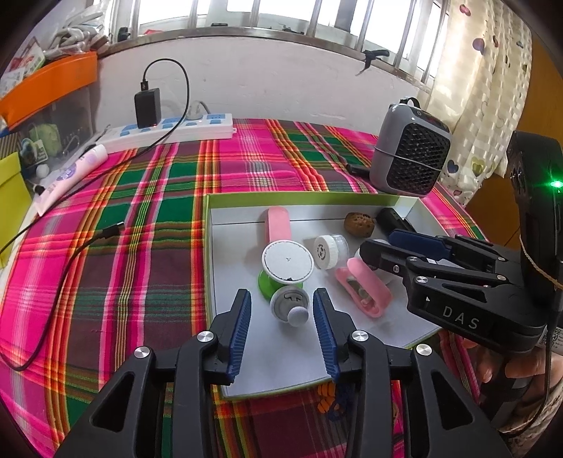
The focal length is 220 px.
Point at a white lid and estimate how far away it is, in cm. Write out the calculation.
Location: (286, 261)
Endpoints: (262, 262), (313, 262)
Size in the image = 313 - 262 = 51 px
Real size ≈ 3.3 cm
Distance from the camera = focal length · real size / size in the image = 220 · 3.3 / 51 = 14.2 cm
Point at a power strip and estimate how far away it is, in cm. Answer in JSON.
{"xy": [212, 126], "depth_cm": 30.2}
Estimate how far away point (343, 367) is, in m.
0.07
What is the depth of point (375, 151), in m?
0.26
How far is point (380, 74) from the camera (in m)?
0.42
